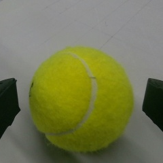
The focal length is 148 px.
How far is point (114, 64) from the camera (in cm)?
8.6
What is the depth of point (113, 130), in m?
0.08
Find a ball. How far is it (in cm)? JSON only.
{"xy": [81, 98], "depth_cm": 7.3}
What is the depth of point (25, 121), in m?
0.13
